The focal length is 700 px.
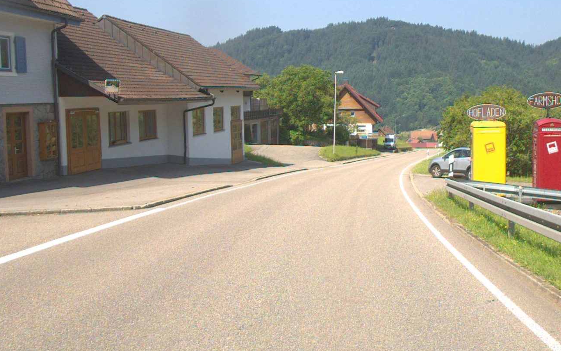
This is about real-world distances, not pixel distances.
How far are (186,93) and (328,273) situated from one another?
28919 millimetres

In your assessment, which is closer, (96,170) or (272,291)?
(272,291)

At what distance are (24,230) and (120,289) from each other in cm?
633

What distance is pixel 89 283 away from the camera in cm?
818

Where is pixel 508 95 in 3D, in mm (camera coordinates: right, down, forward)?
(15678, -5198, 47109)

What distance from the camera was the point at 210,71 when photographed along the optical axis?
4478cm

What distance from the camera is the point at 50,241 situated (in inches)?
464

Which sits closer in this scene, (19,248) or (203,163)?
(19,248)

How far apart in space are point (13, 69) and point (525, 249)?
21.1 metres

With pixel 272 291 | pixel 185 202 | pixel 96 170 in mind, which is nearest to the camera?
pixel 272 291

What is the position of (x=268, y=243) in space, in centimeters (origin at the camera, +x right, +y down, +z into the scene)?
(-19, 106, 1165)

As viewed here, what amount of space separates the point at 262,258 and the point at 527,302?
4.01m

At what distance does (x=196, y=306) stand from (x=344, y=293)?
167cm

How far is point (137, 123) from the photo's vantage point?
36.1 meters

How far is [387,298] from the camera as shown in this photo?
741 cm

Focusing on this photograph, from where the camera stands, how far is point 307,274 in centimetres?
882

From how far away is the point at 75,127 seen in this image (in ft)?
97.6

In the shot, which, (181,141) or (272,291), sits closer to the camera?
(272,291)

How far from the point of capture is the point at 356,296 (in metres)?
7.50

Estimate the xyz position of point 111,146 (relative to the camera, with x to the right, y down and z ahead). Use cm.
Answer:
(-785, -129, 3340)

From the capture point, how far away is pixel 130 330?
243 inches

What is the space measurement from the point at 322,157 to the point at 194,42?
63.0ft

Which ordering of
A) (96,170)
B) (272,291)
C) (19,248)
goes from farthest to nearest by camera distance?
(96,170)
(19,248)
(272,291)
